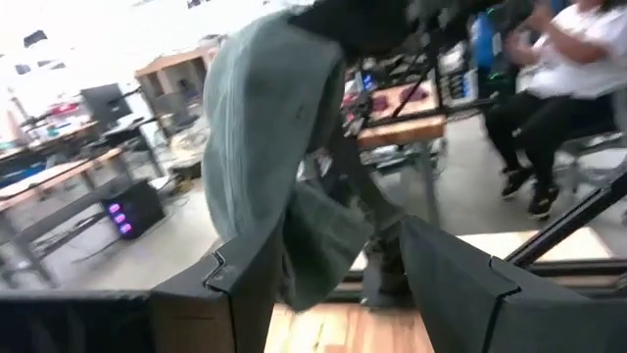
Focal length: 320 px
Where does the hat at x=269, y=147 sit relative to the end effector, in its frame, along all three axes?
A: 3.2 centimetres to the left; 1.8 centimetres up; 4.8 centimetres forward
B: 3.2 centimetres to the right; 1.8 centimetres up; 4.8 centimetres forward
A
